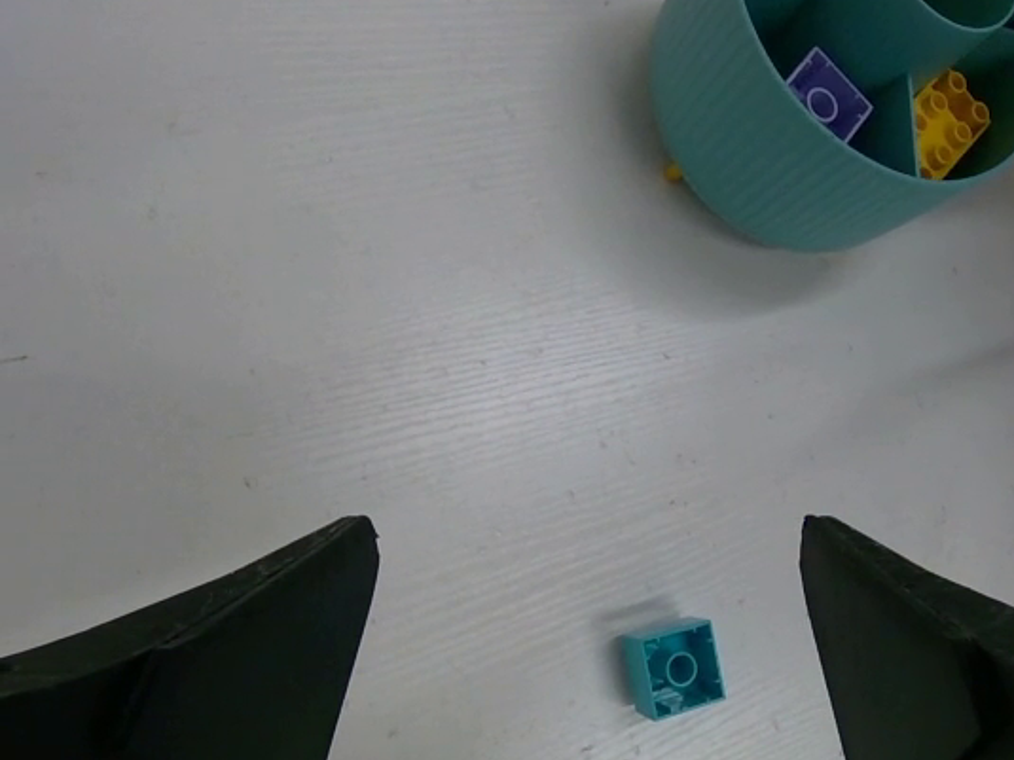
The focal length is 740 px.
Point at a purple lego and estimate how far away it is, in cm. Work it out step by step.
Pixel: (819, 82)
Edges: (800, 63), (859, 127)
Size in the image = sqrt((859 - 800)**2 + (127 - 63)**2) = 87 px
Real size ~ 3.2 cm
Distance = focal length * real size / size in the image = 740 * 3.2 / 87 = 27.2 cm
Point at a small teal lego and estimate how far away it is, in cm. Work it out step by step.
Pixel: (671, 660)
Edges: (630, 679), (717, 658)
Size in the image = sqrt((717 - 630)**2 + (679 - 658)**2) = 89 px
Real size ~ 3.5 cm
Distance = focal length * real size / size in the image = 740 * 3.5 / 89 = 29.1 cm
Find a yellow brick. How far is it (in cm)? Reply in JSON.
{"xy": [950, 118], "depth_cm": 30.5}
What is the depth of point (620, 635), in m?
0.302
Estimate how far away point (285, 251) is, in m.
0.276
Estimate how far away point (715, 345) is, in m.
0.337
